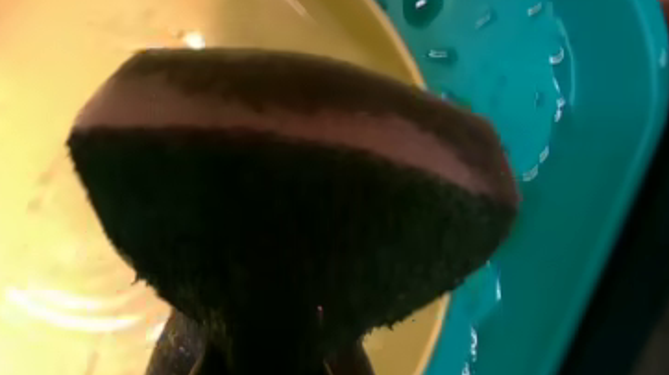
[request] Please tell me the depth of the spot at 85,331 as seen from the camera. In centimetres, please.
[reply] 16.7 centimetres
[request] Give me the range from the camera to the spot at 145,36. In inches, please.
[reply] 5.6 inches
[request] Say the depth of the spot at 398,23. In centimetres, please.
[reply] 14.8 centimetres
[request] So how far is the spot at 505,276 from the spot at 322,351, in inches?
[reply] 4.4 inches
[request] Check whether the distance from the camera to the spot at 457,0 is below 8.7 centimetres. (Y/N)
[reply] N
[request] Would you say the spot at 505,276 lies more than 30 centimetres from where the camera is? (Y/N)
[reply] N
